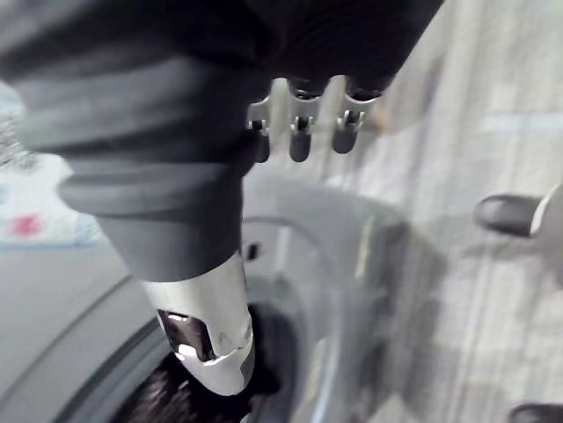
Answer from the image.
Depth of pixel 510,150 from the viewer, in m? It's 0.479 m away.
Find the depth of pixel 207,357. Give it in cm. About 8.3 cm from the camera.
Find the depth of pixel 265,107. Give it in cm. Looks like 13.9 cm.
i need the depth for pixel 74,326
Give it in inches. 6.0 in, roughly.
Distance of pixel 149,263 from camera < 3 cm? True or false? False
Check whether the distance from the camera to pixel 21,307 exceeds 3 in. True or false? True
